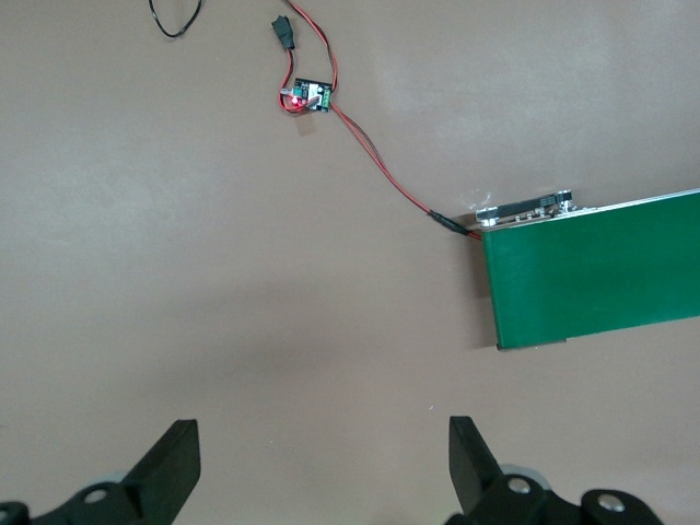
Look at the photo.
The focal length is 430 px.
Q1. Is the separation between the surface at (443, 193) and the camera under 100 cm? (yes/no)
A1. Yes.

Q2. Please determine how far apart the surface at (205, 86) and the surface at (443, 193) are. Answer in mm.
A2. It's about 345 mm.

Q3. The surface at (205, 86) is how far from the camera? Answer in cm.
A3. That's 55.6 cm.

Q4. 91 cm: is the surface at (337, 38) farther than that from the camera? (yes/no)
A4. No.

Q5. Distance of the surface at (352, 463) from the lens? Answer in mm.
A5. I'd say 645 mm.

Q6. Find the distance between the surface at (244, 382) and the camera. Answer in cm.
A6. Depth: 63.1 cm.

